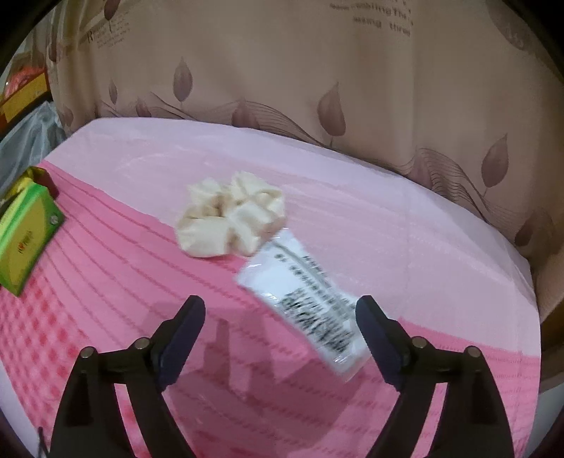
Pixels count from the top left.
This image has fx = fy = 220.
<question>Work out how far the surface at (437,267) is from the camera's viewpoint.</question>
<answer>185 millimetres</answer>
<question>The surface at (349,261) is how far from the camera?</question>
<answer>182 millimetres</answer>
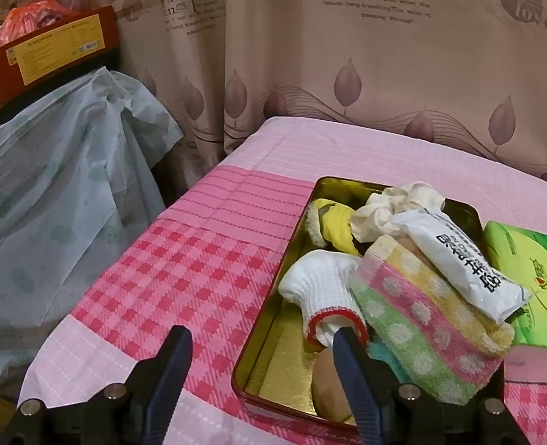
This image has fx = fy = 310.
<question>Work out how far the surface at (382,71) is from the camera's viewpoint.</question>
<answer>462 millimetres</answer>
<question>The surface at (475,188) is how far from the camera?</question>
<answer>380 millimetres</answer>
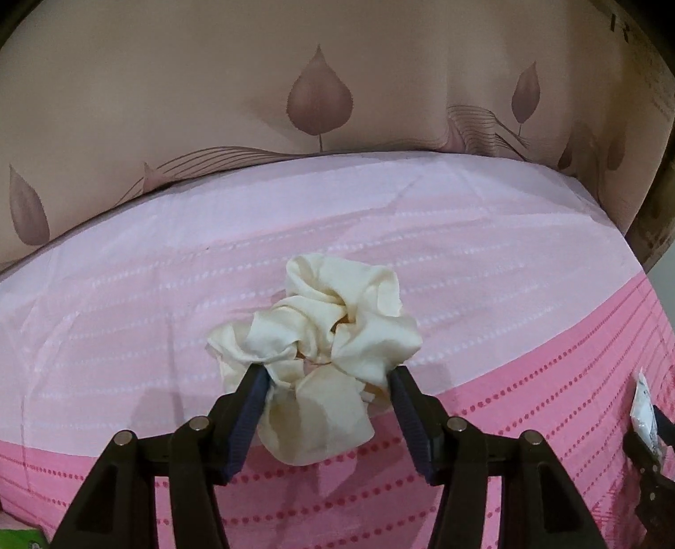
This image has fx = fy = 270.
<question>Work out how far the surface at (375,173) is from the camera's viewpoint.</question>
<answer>223 millimetres</answer>
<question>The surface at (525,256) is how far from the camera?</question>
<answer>187 millimetres</answer>
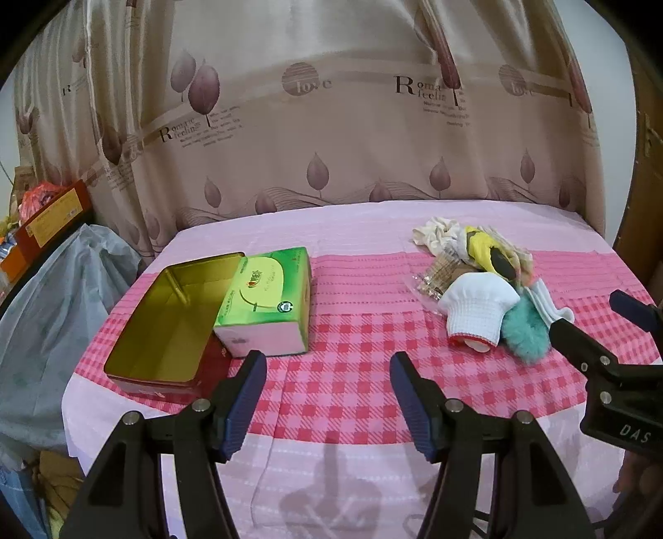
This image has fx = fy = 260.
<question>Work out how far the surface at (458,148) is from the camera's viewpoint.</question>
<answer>434 millimetres</answer>
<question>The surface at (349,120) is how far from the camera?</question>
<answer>453 millimetres</answer>
